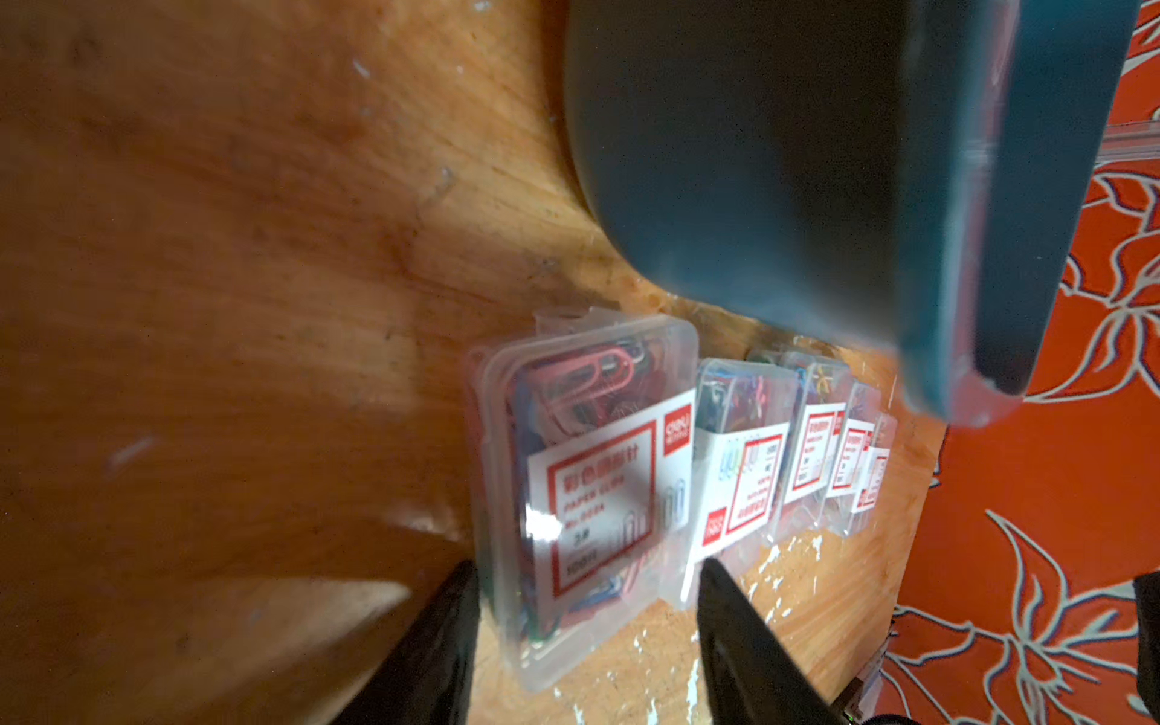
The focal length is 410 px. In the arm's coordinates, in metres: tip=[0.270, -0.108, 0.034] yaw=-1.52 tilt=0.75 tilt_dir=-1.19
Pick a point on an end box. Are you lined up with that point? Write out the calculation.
End box: pixel (583, 478)
Going straight down, the gripper lands at: (586, 580)
Gap right in the image ≈ -0.005 m
Gap up in the image ≈ 0.028 m
Image right, in the arm's axes = (cos(yaw), sin(yaw)) = (cos(-1.52), sin(-1.52)) = (0.051, -0.999)
Image up, in the arm's axes = (-sin(yaw), cos(yaw)) = (0.999, 0.051)
Move = gap right * image right + gap up * image up = -0.005 * (0.051, -0.999) + 0.028 * (0.999, 0.051) = (0.028, 0.006) m
Target = tip + move = (0.270, -0.108) + (0.028, 0.006) = (0.298, -0.102) m
Length of the move = sqrt(0.028^2 + 0.006^2) = 0.029 m
Lined up (within 0.02 m)? 0.029 >= 0.02, so no
